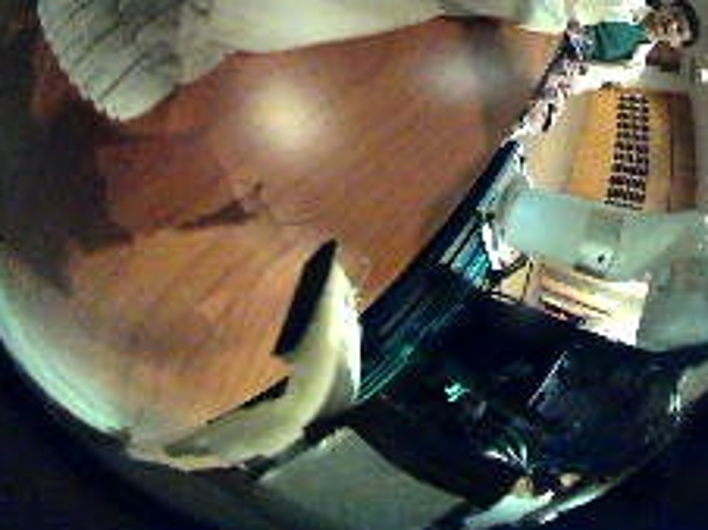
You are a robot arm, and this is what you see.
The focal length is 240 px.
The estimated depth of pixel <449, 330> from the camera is 38.3 centimetres.
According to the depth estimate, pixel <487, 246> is 30.7 centimetres from the camera.
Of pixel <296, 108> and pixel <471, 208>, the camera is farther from pixel <471, 208>.
